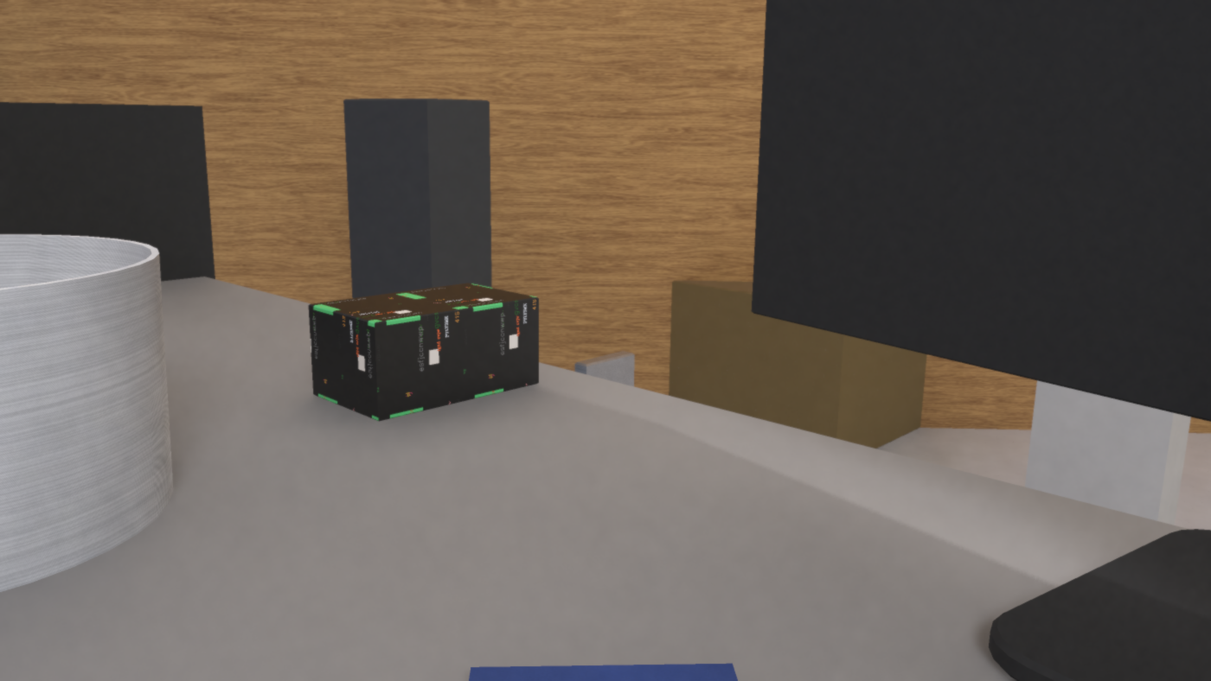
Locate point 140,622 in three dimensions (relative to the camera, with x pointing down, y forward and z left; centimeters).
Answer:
(10.1, 34.9, 16.6)

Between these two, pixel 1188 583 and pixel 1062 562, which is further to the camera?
pixel 1062 562

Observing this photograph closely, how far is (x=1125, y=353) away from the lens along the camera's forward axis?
357mm

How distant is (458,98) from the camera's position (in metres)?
2.89

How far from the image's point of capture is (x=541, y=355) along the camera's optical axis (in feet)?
10.03

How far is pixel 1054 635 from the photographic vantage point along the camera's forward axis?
32.9 centimetres

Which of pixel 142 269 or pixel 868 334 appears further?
pixel 868 334

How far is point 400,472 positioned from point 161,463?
11.2cm

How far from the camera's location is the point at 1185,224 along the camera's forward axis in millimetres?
335

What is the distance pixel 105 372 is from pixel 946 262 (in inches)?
13.78

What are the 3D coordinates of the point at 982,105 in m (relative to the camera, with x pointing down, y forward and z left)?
(-0.095, 0.392, -0.151)

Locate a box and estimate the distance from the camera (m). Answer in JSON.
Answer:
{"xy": [423, 348], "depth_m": 0.595}

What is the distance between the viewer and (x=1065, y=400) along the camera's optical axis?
4.515ft

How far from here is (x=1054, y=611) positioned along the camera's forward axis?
1.134 feet

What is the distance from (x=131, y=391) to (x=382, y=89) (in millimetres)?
2633

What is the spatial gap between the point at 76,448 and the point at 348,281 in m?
2.71

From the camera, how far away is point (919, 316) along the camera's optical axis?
0.43 metres

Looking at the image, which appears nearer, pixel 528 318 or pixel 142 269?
pixel 142 269
